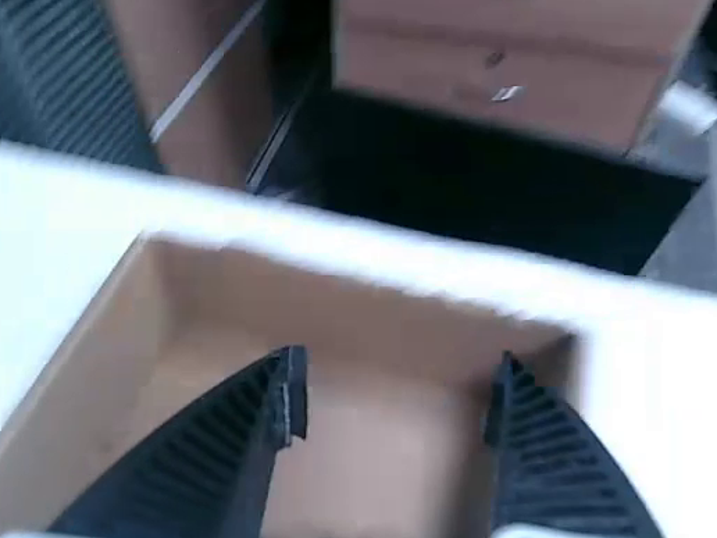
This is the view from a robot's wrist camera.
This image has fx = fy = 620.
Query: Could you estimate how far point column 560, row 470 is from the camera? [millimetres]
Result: 91
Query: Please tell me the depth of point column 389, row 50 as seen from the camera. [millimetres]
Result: 1050
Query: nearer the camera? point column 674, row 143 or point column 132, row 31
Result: point column 132, row 31
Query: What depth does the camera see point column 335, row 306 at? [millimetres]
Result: 235
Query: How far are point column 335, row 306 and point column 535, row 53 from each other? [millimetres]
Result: 872
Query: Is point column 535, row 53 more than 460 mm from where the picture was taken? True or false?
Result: True.
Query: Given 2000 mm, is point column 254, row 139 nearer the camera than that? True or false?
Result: True.
